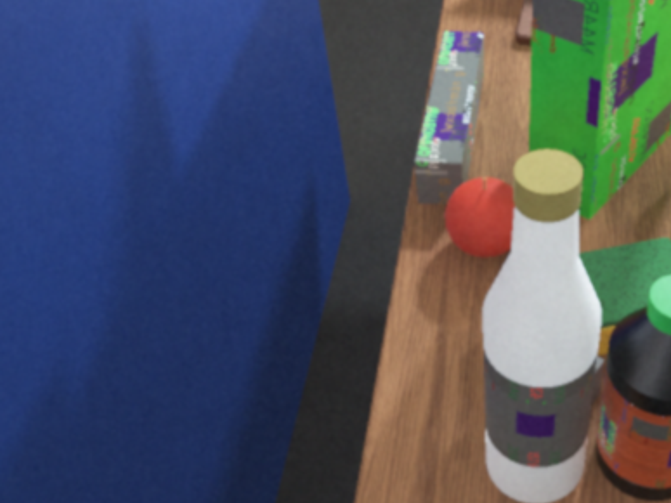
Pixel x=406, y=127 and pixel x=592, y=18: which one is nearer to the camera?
Pixel x=592, y=18.

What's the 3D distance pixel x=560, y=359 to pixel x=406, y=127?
Approx. 74.1 in.

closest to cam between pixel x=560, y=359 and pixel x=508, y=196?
Pixel x=560, y=359.

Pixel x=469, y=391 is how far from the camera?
Approx. 22.7 in.

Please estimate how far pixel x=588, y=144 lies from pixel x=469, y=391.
Approx. 7.9 in.

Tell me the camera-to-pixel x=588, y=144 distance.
Approx. 24.5 in.

